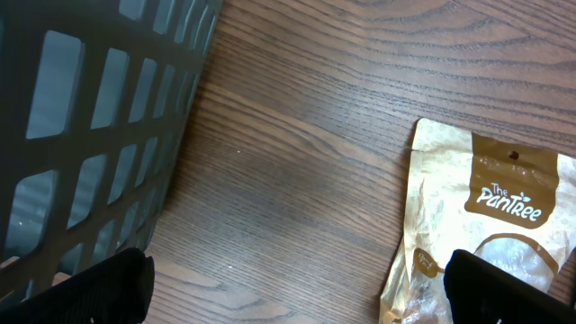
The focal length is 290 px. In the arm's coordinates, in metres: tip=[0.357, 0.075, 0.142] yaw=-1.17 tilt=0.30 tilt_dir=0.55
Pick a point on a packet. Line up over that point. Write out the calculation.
Packet: pixel (490, 202)
Where the gripper would land: (296, 173)
Offset right in the picture ≈ 0.155 m
Offset up in the picture ≈ -0.017 m
Picture right, in the arm's axes = (cos(yaw), sin(yaw)) = (cos(-1.17), sin(-1.17)) = (0.390, -0.921)
Picture up, in the arm's axes = (-sin(yaw), cos(yaw)) = (0.921, 0.390)
Move = offset right * picture right + offset up * picture up = 0.155 * (0.390, -0.921) + (-0.017) * (0.921, 0.390) = (0.045, -0.149) m
Target = tip + move = (0.357, 0.075) + (0.045, -0.149) = (0.402, -0.074) m
Distance to move = sqrt(0.045^2 + (-0.149)^2) = 0.156 m
Lined up before moving (within 0.02 m)? 0.156 >= 0.02, so no
